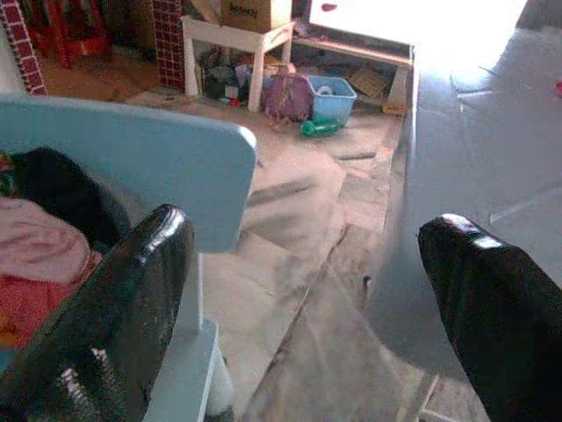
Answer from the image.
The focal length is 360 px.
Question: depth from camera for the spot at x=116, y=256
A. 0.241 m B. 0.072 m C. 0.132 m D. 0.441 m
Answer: B.

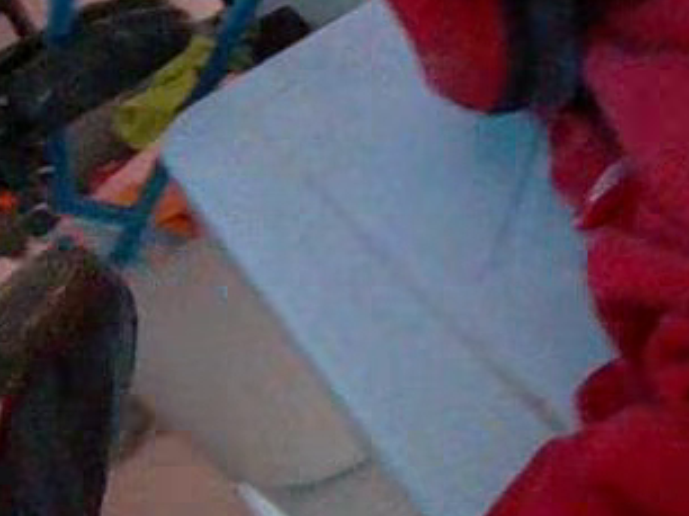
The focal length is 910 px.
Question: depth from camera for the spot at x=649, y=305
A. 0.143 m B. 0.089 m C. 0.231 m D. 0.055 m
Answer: A.

